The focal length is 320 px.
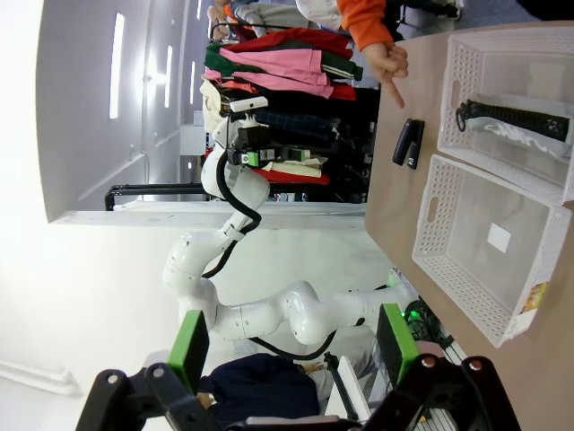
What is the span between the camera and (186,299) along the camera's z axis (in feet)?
2.735

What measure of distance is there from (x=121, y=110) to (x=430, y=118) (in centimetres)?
327.6

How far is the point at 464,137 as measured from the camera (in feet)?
1.708

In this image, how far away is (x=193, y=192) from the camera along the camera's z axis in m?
2.189

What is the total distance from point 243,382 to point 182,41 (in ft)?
18.129

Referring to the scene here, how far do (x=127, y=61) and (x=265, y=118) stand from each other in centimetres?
236.6

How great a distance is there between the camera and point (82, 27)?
189.1 cm

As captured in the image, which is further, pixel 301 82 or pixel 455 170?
pixel 301 82

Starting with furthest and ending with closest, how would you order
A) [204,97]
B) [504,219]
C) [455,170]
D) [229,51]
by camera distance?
[204,97], [229,51], [455,170], [504,219]

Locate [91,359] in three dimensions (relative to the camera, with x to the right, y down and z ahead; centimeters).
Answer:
(-155.8, 109.8, 208.0)

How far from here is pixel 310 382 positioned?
1.868 metres

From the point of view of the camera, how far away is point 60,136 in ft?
6.172

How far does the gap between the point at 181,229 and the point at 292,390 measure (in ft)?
3.829

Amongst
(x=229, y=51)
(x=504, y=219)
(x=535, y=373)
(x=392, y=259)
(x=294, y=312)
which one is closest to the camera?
(x=535, y=373)

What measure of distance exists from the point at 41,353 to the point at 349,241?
8.779ft

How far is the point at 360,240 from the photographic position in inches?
82.39

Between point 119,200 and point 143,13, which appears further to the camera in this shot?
point 143,13

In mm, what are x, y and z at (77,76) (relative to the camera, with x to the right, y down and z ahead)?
(-1651, -1122, 2002)

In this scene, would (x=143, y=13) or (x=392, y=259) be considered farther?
(x=143, y=13)

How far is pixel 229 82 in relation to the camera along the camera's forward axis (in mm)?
1756

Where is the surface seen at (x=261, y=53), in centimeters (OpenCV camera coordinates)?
(-15.1, -92.9, 165.7)

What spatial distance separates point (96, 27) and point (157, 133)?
7.371 feet

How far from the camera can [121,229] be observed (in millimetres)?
1798
